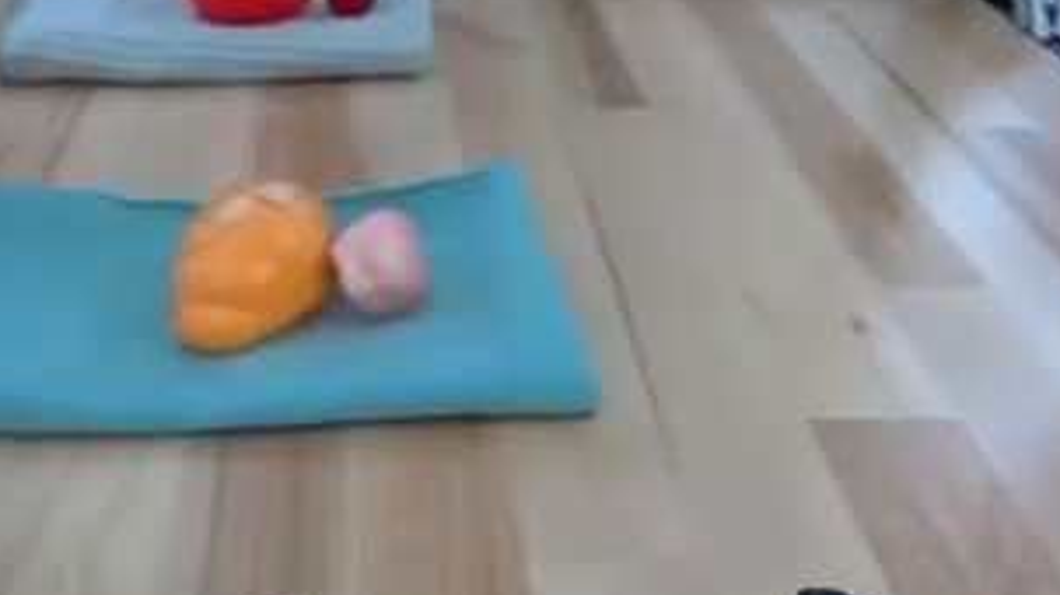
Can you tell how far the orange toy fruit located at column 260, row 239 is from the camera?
about 32.4 cm
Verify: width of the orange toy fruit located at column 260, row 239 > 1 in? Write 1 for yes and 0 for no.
1
